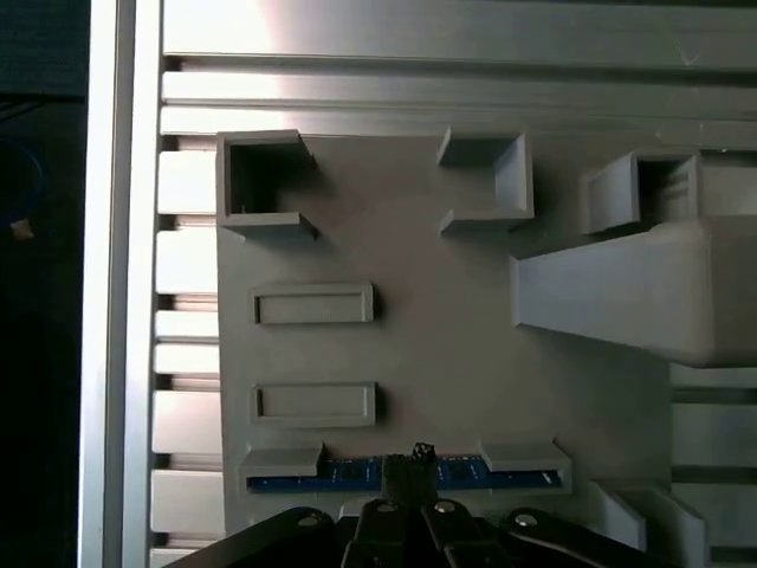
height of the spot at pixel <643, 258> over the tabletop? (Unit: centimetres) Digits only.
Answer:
12.8
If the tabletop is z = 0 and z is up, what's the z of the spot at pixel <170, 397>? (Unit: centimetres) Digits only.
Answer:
0.0
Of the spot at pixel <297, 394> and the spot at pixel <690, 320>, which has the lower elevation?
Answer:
spot at pixel <297, 394>
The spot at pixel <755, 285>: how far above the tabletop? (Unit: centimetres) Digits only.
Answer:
14.5
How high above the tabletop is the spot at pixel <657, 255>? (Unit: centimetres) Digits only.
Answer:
13.5
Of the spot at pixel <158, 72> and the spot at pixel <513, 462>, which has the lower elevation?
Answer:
spot at pixel <158, 72>
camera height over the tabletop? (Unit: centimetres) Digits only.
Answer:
23.1
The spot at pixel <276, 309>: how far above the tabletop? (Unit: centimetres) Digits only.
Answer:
1.6
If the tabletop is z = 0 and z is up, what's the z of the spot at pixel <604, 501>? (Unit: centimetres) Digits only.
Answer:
1.9
